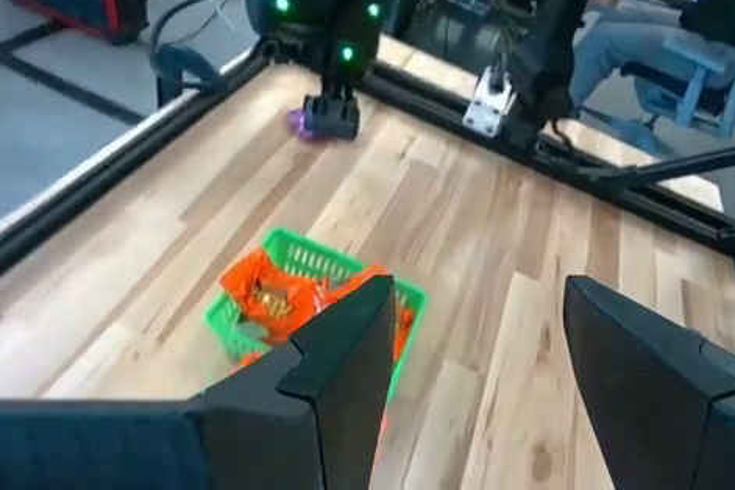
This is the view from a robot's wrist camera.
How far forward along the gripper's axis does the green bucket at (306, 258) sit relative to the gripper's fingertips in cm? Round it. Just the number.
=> 32
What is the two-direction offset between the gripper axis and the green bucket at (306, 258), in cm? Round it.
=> left by 13 and down by 14
